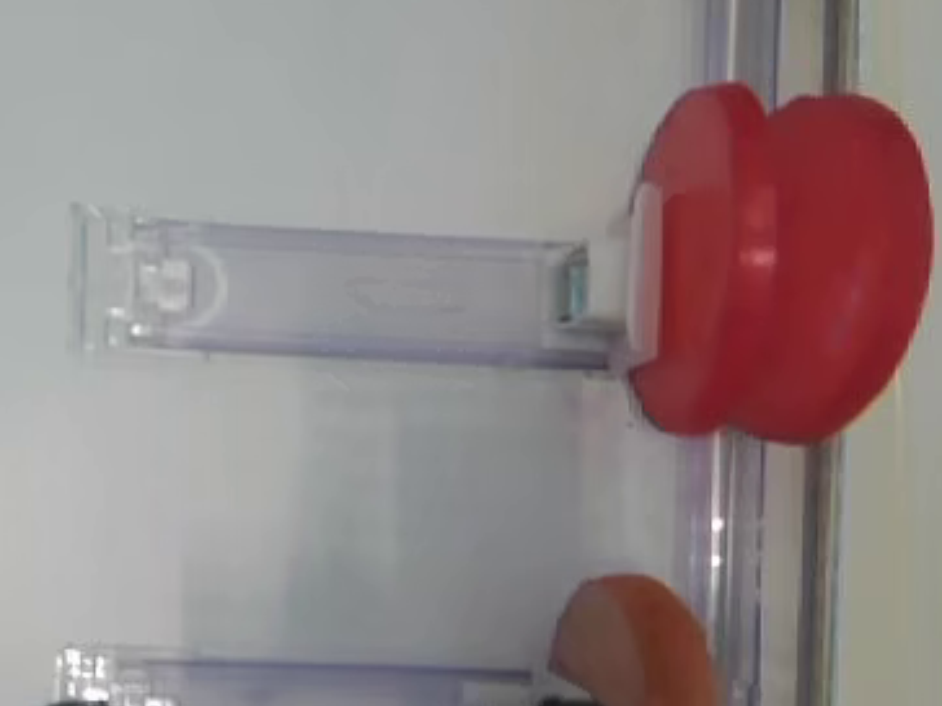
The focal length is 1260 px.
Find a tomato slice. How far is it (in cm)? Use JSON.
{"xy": [707, 164], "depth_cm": 28.4}
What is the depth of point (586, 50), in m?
0.348
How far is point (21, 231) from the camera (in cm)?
33.6
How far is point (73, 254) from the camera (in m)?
0.336
